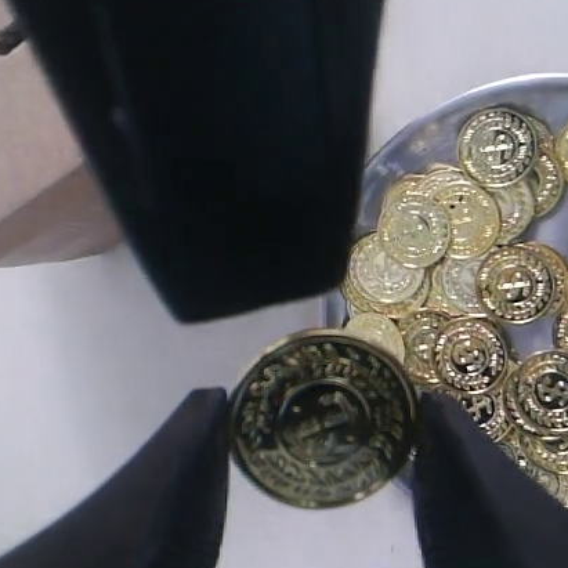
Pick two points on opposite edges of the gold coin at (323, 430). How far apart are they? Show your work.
Real size ~ 3.3 cm
Edge pixels: (323, 330), (323, 506)
Apparent size = 506 - 330 = 176 px
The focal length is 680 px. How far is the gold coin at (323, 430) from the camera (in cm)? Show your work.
Distance = focal length * real size / apparent size = 680 * 3.3 / 176 = 12.8 cm
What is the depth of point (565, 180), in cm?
29.0
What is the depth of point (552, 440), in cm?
29.3
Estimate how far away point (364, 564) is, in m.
0.345
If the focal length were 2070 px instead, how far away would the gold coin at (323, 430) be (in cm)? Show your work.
Distance = focal length * real size / apparent size = 2070 * 3.3 / 176 = 38.8 cm
